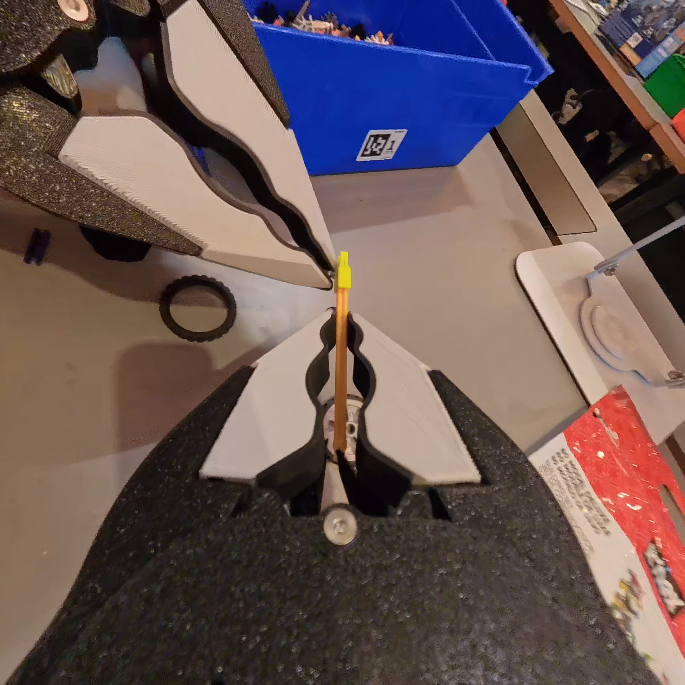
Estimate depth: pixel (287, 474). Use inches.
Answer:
2.6in
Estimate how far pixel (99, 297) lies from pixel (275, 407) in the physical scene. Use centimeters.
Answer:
16.1cm
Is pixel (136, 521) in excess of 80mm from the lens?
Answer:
no
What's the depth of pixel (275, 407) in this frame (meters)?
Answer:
0.080m
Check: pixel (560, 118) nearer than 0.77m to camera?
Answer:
no
